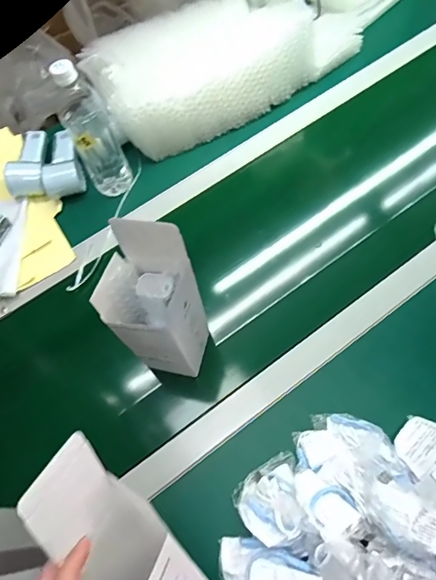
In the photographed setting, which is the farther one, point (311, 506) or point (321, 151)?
point (321, 151)

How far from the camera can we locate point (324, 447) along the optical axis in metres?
0.493

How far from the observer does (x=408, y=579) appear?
387 millimetres

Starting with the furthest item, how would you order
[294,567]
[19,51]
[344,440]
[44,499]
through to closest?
[19,51] > [344,440] > [294,567] > [44,499]

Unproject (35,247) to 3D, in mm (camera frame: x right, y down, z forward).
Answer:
(-298, -69, 687)

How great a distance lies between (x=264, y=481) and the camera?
0.479 metres

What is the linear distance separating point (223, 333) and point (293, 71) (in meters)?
0.486

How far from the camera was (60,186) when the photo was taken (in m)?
0.702

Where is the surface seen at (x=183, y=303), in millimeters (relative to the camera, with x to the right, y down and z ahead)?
(-37, 14, 450)

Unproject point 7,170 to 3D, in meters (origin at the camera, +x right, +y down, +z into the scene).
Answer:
(-0.349, -0.198, 0.698)

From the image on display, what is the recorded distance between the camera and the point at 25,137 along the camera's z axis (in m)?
0.780

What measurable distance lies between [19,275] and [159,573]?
49.9 centimetres

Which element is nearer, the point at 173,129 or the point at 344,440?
the point at 344,440

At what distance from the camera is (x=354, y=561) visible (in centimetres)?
38.6

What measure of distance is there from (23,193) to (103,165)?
16.0 centimetres

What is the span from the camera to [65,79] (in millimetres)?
556

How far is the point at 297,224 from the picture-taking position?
4.000 feet

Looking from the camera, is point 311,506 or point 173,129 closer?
point 311,506

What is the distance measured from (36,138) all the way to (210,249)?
614 millimetres

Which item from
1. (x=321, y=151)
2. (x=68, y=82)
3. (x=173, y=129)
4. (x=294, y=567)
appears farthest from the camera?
(x=321, y=151)

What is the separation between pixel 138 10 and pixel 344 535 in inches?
68.07

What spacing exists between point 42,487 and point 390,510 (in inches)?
12.99

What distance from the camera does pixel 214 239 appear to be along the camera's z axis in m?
1.270
